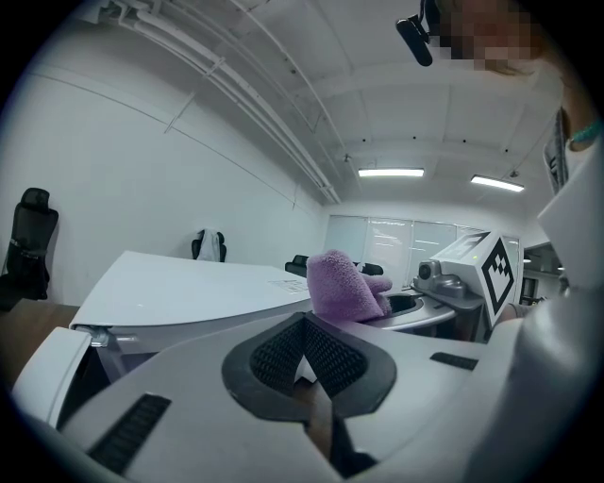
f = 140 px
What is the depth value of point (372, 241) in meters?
3.45

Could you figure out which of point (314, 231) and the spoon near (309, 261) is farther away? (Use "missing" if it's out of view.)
missing

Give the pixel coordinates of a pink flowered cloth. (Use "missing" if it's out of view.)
missing

